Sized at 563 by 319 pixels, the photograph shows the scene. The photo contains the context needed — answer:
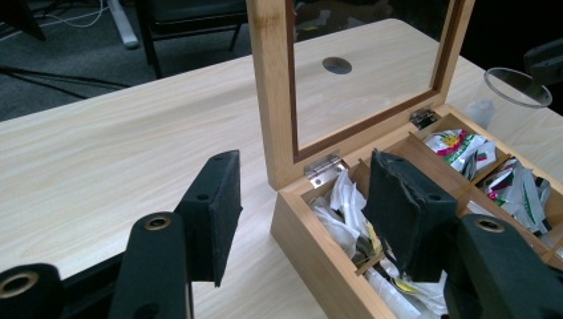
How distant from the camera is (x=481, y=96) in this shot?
0.333 m

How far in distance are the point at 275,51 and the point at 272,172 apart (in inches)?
3.45

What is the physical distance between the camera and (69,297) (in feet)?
0.193

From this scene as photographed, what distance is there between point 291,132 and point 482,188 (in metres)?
0.195

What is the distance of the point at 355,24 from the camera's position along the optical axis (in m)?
0.202

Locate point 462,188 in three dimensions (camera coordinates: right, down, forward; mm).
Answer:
(155, 24, 246)

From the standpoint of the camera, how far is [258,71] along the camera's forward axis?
0.173 meters

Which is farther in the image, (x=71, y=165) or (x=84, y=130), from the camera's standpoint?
(x=84, y=130)

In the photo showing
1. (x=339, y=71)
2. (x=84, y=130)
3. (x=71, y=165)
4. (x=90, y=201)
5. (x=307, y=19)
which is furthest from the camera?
(x=84, y=130)

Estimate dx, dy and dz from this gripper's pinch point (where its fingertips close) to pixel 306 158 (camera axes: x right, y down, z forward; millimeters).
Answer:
(10, -8, 114)

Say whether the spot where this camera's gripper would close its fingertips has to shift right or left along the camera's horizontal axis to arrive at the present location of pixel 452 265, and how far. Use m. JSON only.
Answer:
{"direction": "right", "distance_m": 0.032}

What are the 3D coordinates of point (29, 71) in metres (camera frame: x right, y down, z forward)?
(-1.116, -0.393, 1.268)

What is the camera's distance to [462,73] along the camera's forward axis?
499 millimetres

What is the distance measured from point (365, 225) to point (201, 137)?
0.709ft

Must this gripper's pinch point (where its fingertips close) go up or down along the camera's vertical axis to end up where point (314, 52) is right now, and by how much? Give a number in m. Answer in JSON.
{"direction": "up", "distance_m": 0.079}

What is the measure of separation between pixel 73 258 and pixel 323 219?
0.214 m

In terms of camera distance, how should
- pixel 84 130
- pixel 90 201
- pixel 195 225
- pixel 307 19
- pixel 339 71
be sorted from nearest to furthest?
pixel 195 225 → pixel 307 19 → pixel 339 71 → pixel 90 201 → pixel 84 130

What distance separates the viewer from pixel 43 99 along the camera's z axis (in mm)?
1191

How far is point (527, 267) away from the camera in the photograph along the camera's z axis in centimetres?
5.4

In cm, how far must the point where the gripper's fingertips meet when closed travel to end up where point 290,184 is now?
11.5

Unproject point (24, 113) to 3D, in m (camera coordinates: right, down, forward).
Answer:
(-1.013, -0.182, 1.128)

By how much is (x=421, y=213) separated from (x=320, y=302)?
0.641 feet

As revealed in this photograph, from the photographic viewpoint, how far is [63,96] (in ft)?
3.986

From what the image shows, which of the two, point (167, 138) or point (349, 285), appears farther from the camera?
point (167, 138)

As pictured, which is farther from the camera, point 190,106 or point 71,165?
point 190,106

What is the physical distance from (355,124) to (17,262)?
30.6 cm

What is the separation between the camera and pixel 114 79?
52.02 inches
